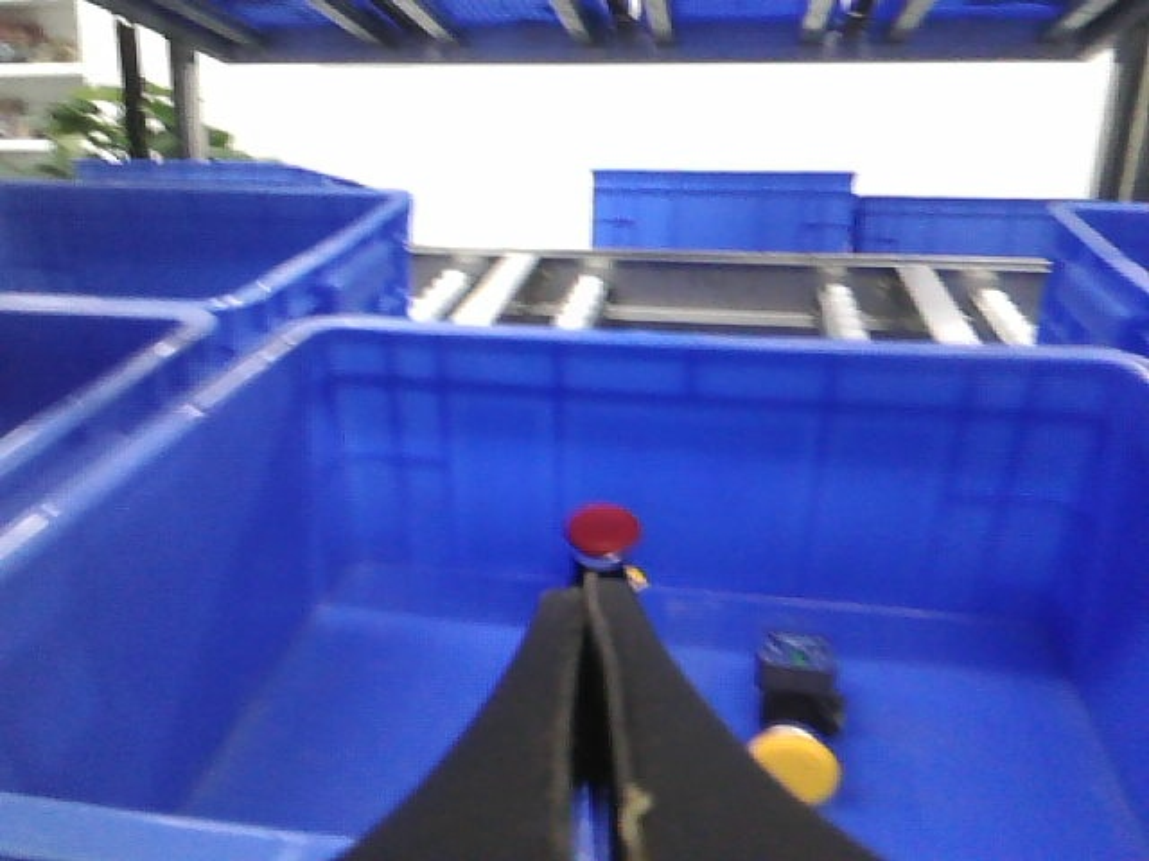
Input: If the photo is rotated 180 degrees, on which side of the red button at (600, 530) does the yellow button at (787, 752) appear, right or left?
Output: Left.
Input: Does nudging the red button at (600, 530) on its right side, as the camera sees it, move it closer or farther, relative to the yellow button at (787, 752)?
Output: Farther.
